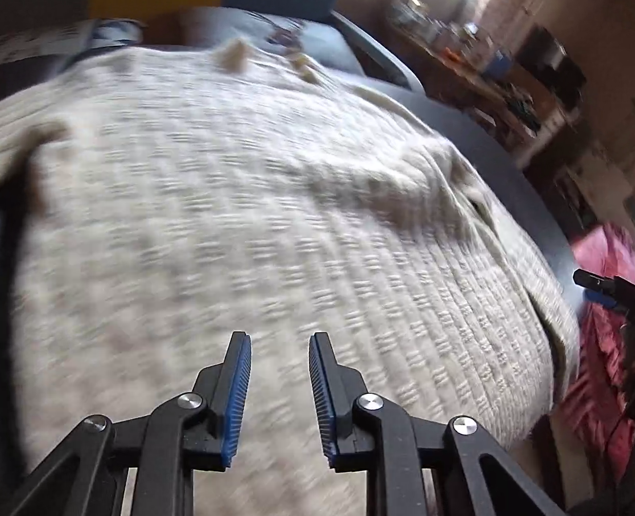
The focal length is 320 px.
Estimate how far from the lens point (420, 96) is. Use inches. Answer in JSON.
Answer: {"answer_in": 22.5}
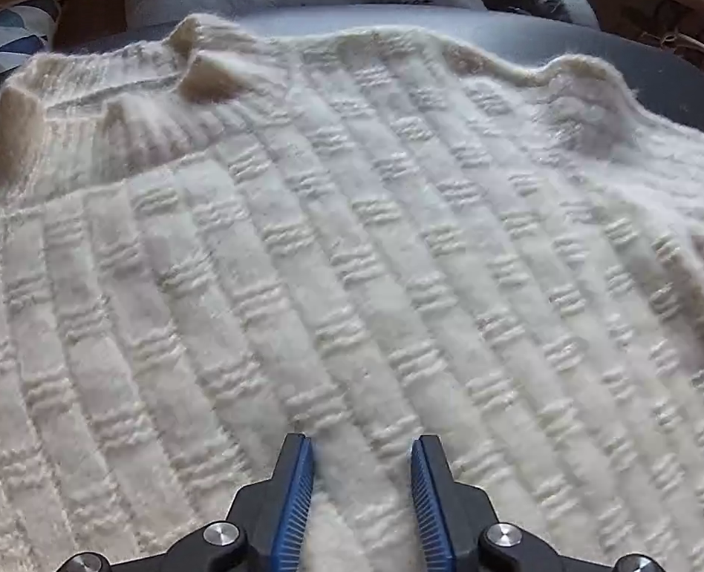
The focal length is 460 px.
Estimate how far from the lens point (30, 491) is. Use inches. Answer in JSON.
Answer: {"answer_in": 3.8}
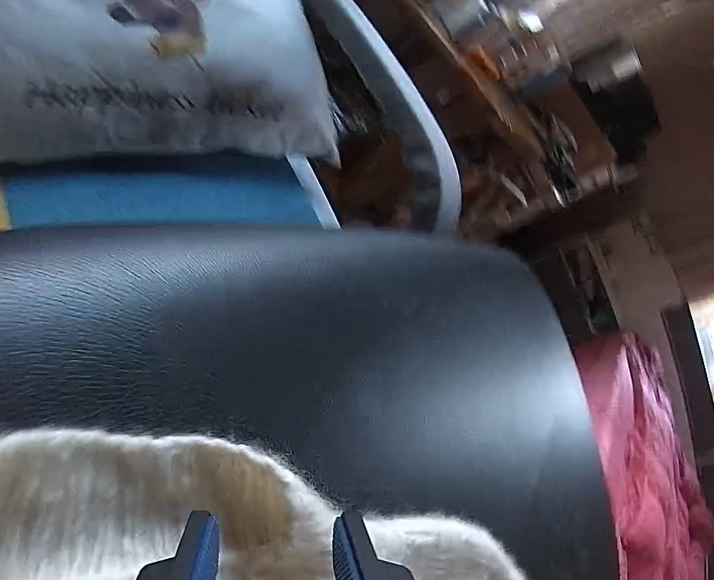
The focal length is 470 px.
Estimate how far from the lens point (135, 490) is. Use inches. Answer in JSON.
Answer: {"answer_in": 4.1}
